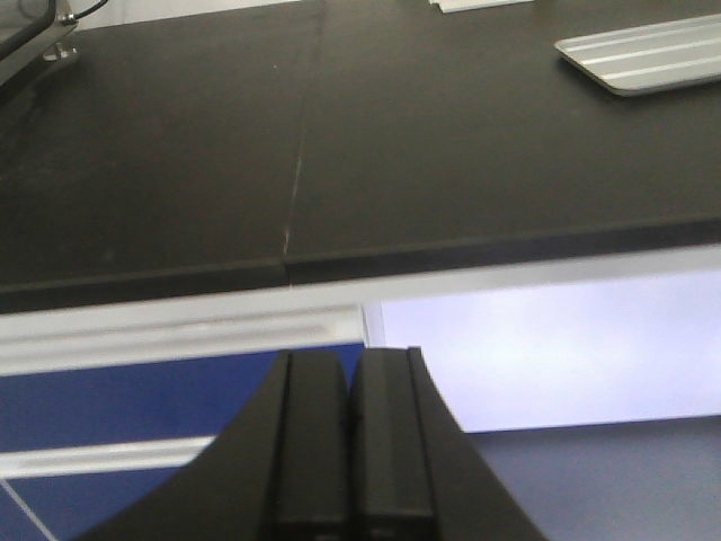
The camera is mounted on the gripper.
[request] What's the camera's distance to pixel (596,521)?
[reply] That's 0.941 metres.
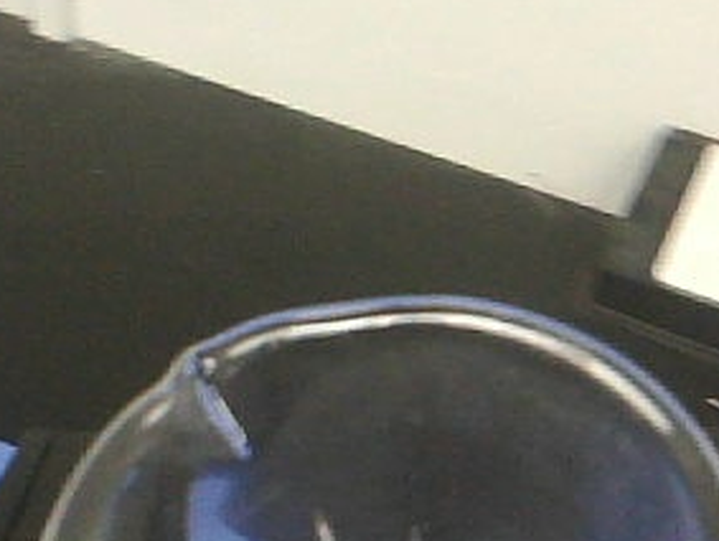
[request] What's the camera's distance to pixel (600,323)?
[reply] That's 0.640 metres.
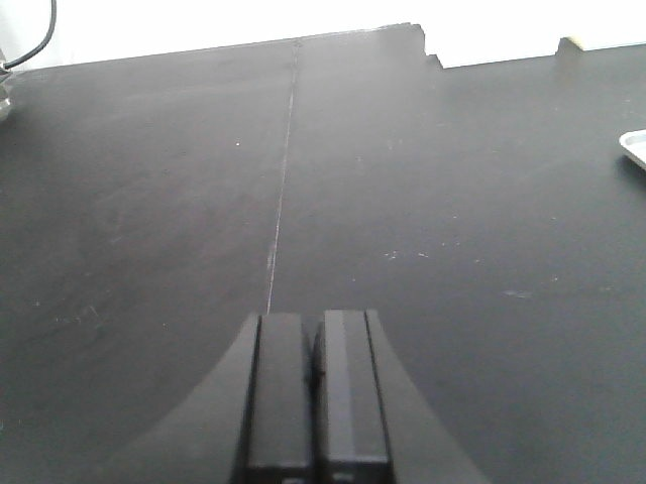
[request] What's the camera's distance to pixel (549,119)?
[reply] That's 0.454 metres.
